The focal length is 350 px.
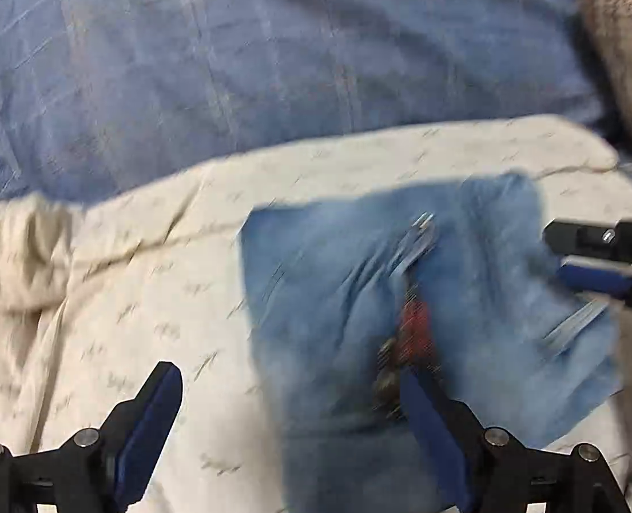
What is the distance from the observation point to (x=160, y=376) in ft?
0.306

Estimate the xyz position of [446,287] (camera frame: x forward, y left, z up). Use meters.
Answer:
(0.187, -0.073, -0.016)

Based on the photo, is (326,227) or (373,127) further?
(373,127)

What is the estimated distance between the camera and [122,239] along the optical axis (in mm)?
324

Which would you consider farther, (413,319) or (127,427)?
(413,319)

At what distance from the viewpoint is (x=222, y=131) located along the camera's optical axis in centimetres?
38.4

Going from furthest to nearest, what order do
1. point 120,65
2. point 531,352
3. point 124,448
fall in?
point 120,65 > point 531,352 > point 124,448

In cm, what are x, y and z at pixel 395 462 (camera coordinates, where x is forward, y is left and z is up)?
(14.9, -4.1, -10.1)

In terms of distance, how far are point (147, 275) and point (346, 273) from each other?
20.0 centimetres

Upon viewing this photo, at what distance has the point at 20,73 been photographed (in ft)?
0.935

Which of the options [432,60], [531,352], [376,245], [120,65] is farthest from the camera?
[432,60]

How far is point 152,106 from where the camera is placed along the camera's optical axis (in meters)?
0.353

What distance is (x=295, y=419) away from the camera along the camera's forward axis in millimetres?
175

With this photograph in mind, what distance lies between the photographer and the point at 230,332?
0.819 feet

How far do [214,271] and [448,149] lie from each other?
29.6 cm

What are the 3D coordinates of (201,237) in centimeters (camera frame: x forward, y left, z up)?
(33.2, 11.2, 1.9)

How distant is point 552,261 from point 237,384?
8.87 inches

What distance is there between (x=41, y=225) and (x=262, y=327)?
269 mm

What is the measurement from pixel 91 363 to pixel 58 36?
0.394m

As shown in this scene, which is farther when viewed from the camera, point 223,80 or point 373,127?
point 373,127

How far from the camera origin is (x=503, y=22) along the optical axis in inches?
14.65

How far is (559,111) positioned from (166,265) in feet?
1.978

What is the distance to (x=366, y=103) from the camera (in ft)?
1.315
